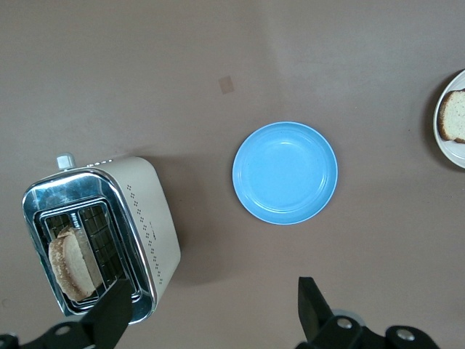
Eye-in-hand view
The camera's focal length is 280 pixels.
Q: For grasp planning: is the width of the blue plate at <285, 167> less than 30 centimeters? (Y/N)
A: Y.
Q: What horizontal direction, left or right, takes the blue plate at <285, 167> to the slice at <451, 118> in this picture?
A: Right.
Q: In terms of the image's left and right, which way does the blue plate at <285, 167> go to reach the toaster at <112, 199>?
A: Left.
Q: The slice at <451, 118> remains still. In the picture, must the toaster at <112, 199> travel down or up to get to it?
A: Up.
